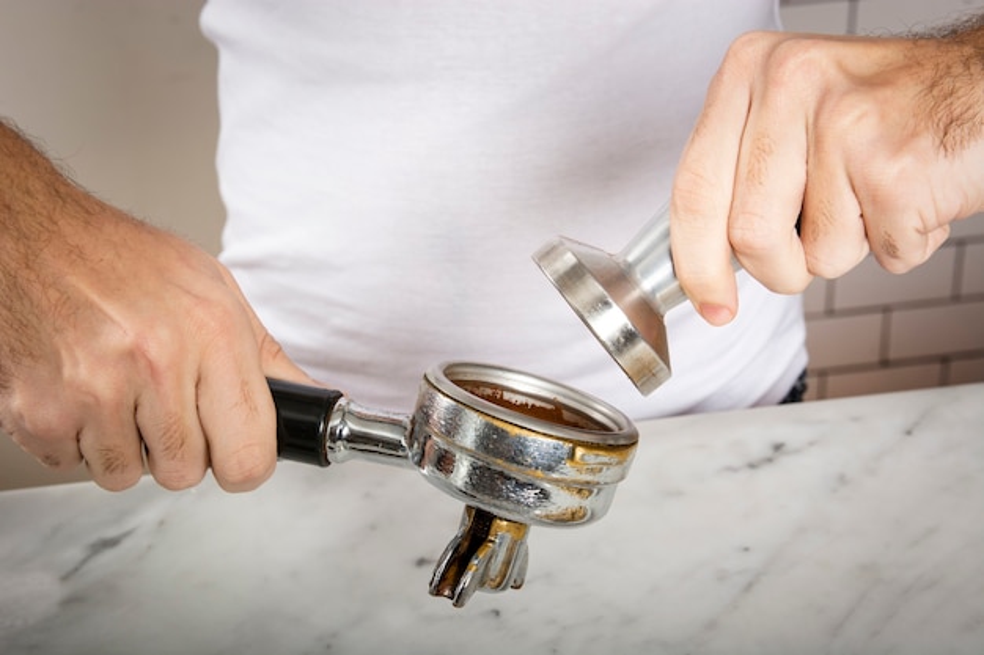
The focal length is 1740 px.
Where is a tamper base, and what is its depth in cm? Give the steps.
Location: (610, 308)
Edge pixels: (555, 239), (667, 379)
Size in pixels = √((667 − 555)² + (379 − 239)²) = 179 px
Real size ≈ 5.7 cm
Distance from the camera = focal length × real size / size in pixels = 1740 × 5.7 / 179 = 55.4 cm
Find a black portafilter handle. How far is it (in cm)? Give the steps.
Location: (302, 420)
Edge pixels: (297, 384), (308, 462)
Size in pixels = √((308 − 297)² + (462 − 384)²) = 79 px
Real size ≈ 2.6 cm
Distance from the camera = focal length × real size / size in pixels = 1740 × 2.6 / 79 = 57.3 cm
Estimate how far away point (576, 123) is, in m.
0.718
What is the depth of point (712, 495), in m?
0.653
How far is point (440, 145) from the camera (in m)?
0.714
